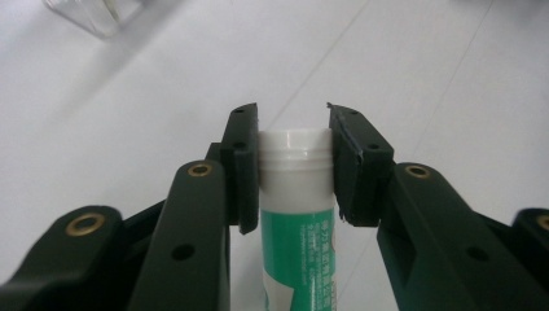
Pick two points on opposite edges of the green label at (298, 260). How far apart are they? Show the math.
True span ≈ 2.6 cm
Endpoints: (264, 260), (334, 260)
Apparent span = 334 − 264 = 70 px
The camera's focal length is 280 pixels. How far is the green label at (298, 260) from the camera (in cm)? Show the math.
Depth = focal length × true span / apparent span = 280 × 2.6 / 70 = 10.4 cm
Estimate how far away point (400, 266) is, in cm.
7.3
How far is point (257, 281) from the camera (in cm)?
15.7
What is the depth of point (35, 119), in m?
0.172
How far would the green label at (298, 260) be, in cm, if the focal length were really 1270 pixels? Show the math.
Depth = focal length × true span / apparent span = 1270 × 2.6 / 70 = 47.2 cm
